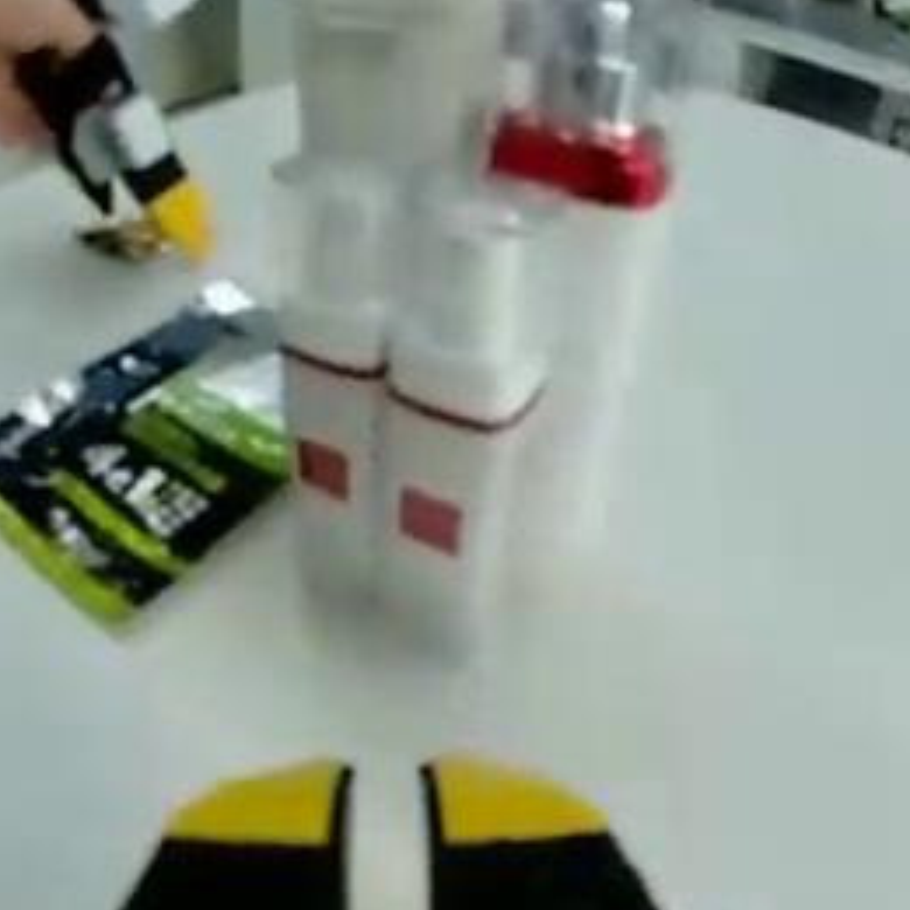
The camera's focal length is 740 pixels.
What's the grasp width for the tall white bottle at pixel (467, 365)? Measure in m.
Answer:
Approx. 0.029 meters.
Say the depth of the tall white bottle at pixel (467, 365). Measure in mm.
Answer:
Approx. 136 millimeters.
